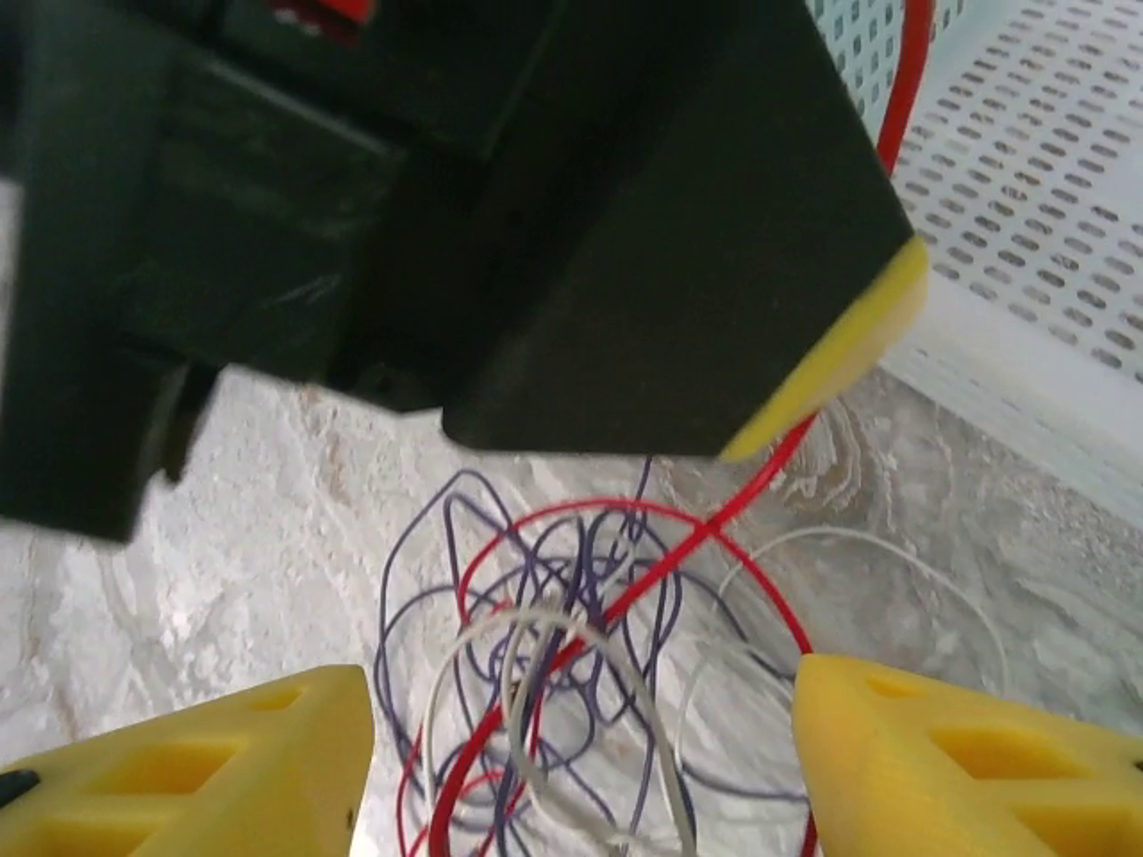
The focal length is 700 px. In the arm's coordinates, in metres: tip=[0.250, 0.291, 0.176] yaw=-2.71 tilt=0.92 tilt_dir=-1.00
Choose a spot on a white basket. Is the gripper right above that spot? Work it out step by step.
White basket: pixel (1022, 161)
Going straight down, the gripper lands at: (665, 741)
Offset right in the picture: about 0.165 m
Offset up in the picture: about 0.215 m
Picture right, in the arm's axes = (cos(yaw), sin(yaw)) = (cos(-2.71), sin(-2.71)) = (-0.908, -0.418)
Picture up, in the arm's axes = (-sin(yaw), cos(yaw)) = (0.418, -0.908)
Move = offset right * picture right + offset up * picture up = 0.165 * (-0.908, -0.418) + 0.215 * (0.418, -0.908) = (-0.060, -0.264) m
New position = tip + move = (0.250, 0.291) + (-0.060, -0.264) = (0.190, 0.027) m
Length of the move = sqrt((-0.060)^2 + (-0.264)^2) = 0.271 m
Lined up (within 0.02 m)? 0.271 >= 0.02, so no
